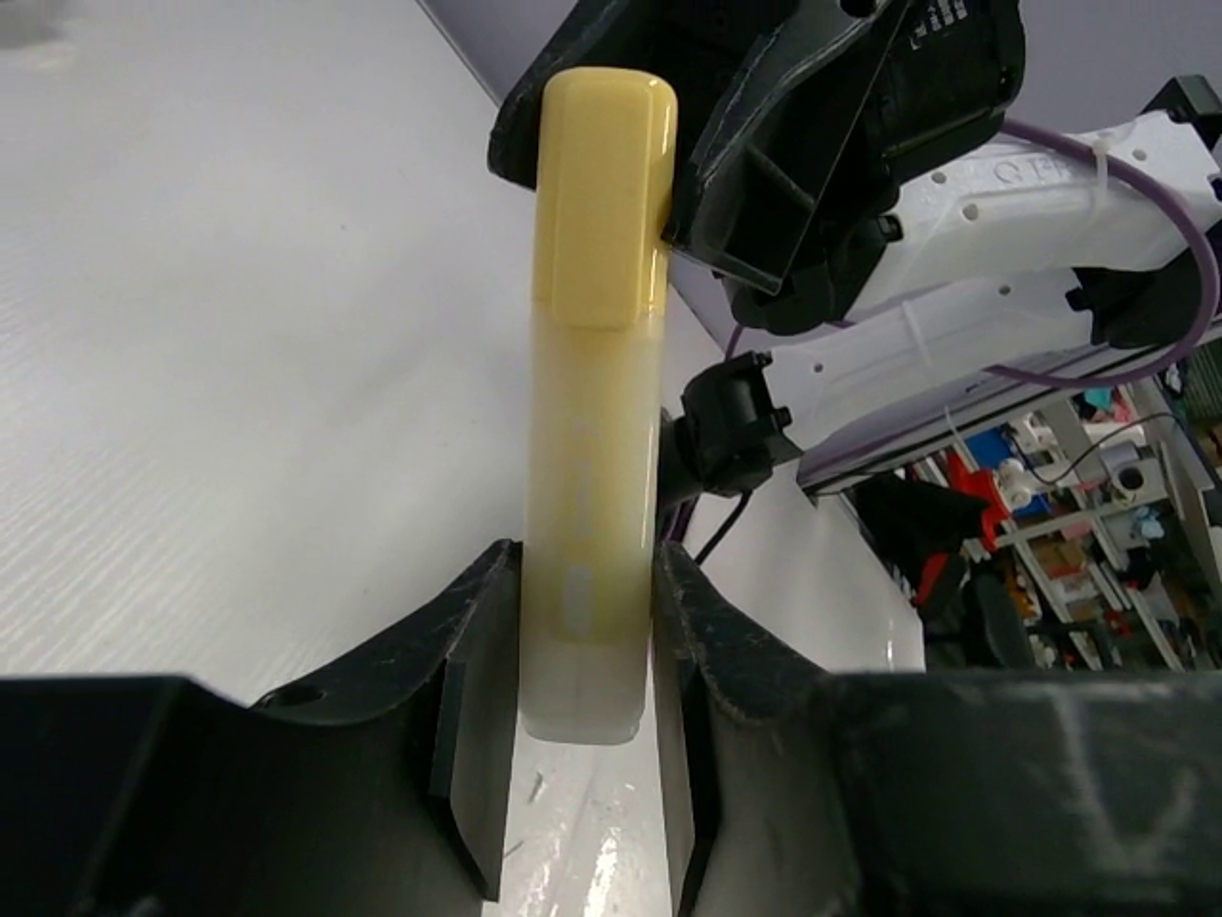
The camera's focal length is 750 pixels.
Query: Quick question, how long is the yellow marker? [mm] A rough figure will do. Reply in plain English.
Result: Physically, the yellow marker is about 116 mm in length.
Query: Let me know whether the yellow marker exceeds 9.8 mm in width.
Result: Yep.
